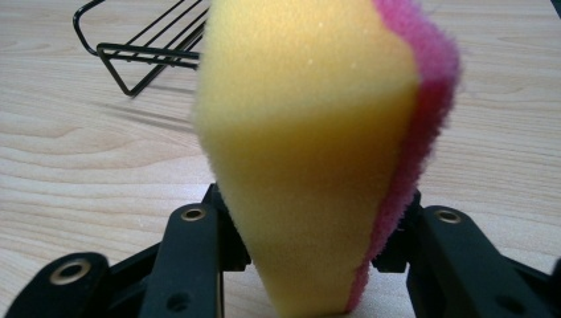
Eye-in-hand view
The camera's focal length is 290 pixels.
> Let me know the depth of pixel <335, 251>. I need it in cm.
5.9cm
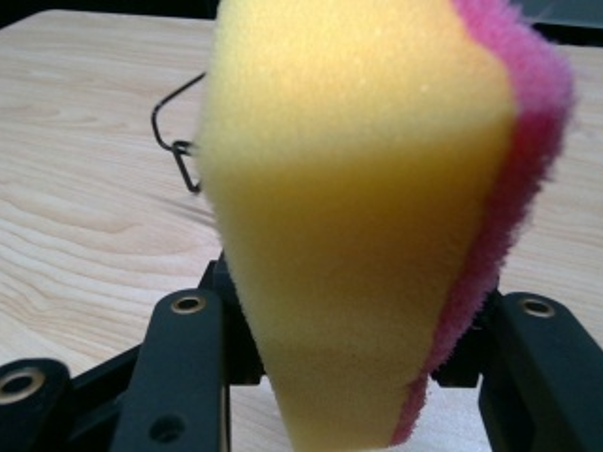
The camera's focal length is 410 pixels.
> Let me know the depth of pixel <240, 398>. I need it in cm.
18.2cm
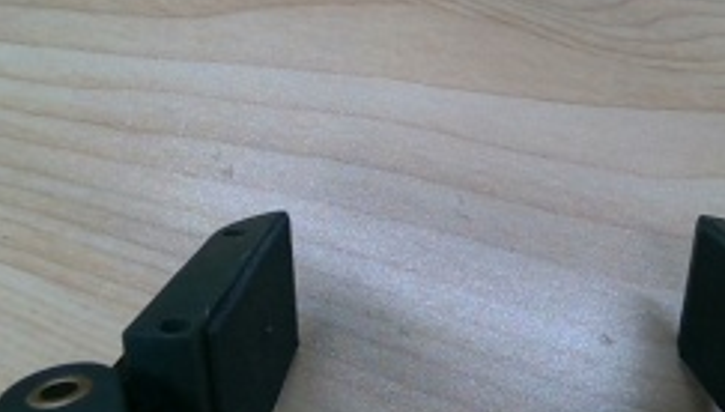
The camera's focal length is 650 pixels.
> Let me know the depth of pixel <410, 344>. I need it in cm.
10.5cm
